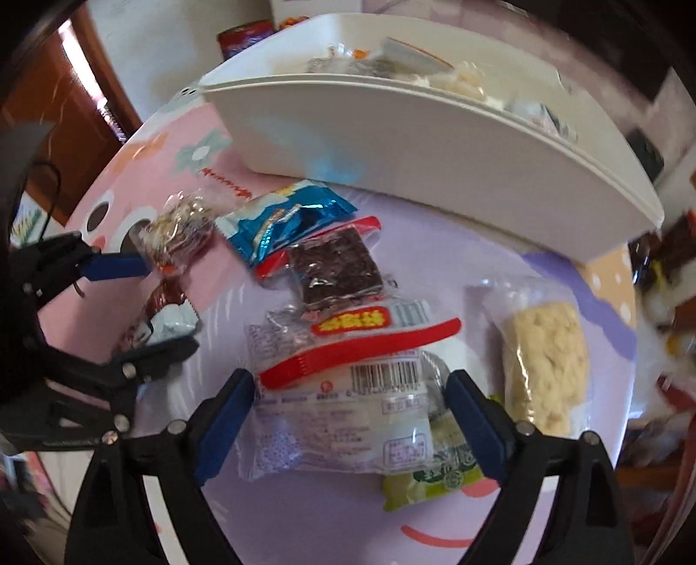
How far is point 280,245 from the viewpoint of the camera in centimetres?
13.4

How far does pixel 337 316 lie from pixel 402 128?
0.314 ft

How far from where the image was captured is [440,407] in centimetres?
9.9

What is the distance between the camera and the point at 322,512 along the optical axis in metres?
0.107

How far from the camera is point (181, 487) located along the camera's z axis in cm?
4.3

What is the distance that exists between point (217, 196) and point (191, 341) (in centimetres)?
11.7

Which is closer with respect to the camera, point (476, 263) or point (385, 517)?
point (385, 517)

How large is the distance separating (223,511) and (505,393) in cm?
17.3

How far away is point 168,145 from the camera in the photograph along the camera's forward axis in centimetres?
21.3

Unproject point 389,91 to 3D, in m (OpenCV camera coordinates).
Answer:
(0.017, -0.091, 0.090)

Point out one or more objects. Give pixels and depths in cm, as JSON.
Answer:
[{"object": "red strip", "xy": [348, 350], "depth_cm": 9.4}, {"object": "pale rice-cracker bag", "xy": [544, 357], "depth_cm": 10.3}, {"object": "green pack", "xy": [435, 478], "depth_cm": 9.5}]

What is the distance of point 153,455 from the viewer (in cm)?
5.4

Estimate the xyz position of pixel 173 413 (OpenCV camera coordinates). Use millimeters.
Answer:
(-106, 69, 124)

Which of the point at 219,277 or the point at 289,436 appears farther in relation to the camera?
the point at 219,277

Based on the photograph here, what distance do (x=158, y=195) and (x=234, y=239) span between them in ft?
0.448

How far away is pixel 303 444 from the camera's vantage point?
0.090 metres

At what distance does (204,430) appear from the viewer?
0.066 metres

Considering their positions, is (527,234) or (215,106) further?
(527,234)
